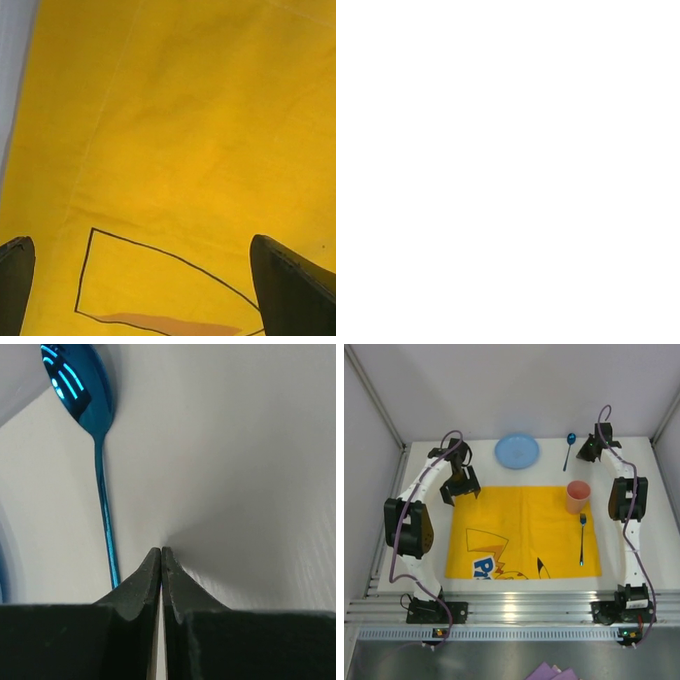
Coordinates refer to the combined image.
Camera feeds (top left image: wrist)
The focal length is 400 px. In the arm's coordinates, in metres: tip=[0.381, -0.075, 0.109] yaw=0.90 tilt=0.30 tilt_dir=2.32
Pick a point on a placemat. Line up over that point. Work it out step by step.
Placemat: pixel (236, 130)
Spot straight below the gripper: (134, 139)
Gap right in the picture ≈ 0.055 m
Gap up in the picture ≈ 0.004 m
Picture right, in the arm's axes = (cos(yaw), sin(yaw)) = (cos(0.90), sin(0.90)) = (0.622, 0.783)
Picture up, in the arm's axes = (-sin(yaw), cos(yaw)) = (-0.783, 0.622)
Move = gap right × picture right + gap up × picture up = 0.055 × (0.622, 0.783) + 0.004 × (-0.783, 0.622) = (0.031, 0.046) m
Goal = tip + move = (0.381, -0.075) + (0.031, 0.046) = (0.412, -0.029) m
Length of the move = √(0.031² + 0.046²) = 0.055 m
Lined up before the move (within 0.02 m)? 0.055 ≥ 0.02, so no
